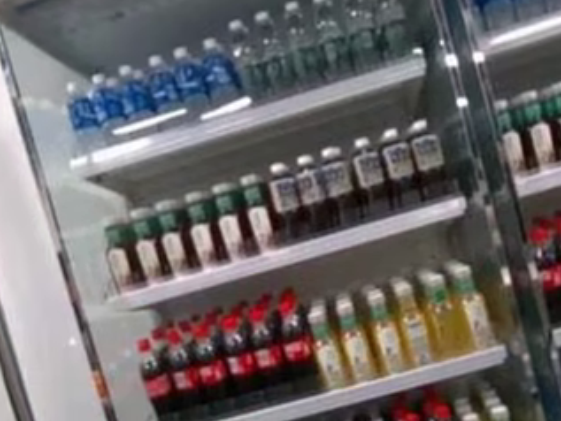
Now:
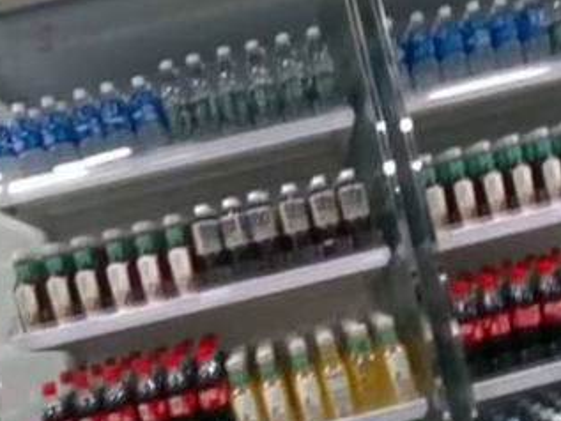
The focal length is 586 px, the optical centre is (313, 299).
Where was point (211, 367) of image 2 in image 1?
[294, 320]
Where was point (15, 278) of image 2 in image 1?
[106, 243]
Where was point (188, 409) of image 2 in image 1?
[274, 361]
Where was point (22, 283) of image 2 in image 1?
[113, 248]
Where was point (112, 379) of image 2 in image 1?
[201, 334]
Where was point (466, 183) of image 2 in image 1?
[542, 126]
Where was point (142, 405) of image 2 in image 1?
[231, 359]
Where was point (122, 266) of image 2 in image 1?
[205, 227]
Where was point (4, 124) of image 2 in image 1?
[86, 96]
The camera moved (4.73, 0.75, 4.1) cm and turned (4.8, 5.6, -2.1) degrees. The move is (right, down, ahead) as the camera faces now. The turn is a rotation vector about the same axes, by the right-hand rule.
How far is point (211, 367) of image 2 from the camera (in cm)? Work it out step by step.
Same point in image 1: (294, 320)
Lens distortion: small
Corrected for the turn = (294, 320) rotated by (-4.8, -5.6, 2.1) degrees = (234, 368)
Disparity in x = 234 - 211 = 23 px
Pixels from centre = 234 - 313 = -79 px
Depth = (focal length * move right - pixels from centre * move ahead) / disparity = (586 * 4.73 - (-79) * 4.1) / 23 = (2771.78 - (-323.9)) / 23 = 3095.68 / 23 = 134.6 cm
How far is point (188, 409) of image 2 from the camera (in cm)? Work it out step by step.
Same point in image 1: (274, 361)
Lens distortion: small
Corrected for the turn = (274, 361) rotated by (-4.8, -5.6, 2.1) degrees = (212, 410)
Disparity in x = 212 - 188 = 24 px
Pixels from centre = 212 - 313 = -101 px
Depth = (focal length * move right - pixels from centre * move ahead) / disparity = (586 * 4.73 - (-101) * 4.1) / 24 = (2771.78 - (-414.1)) / 24 = 3185.88 / 24 = 132.7 cm
